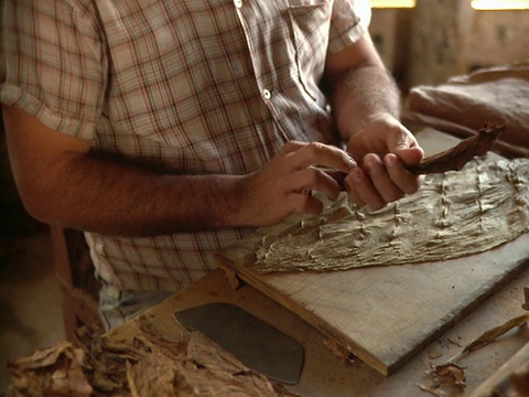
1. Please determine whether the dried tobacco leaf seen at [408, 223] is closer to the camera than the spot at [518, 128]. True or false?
True
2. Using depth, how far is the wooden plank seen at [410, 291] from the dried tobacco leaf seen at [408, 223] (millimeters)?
Roughly 136 mm.
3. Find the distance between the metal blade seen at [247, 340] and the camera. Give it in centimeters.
Depth: 98.9 cm.
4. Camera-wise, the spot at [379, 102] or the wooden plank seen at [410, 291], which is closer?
The closer one is the wooden plank seen at [410, 291].
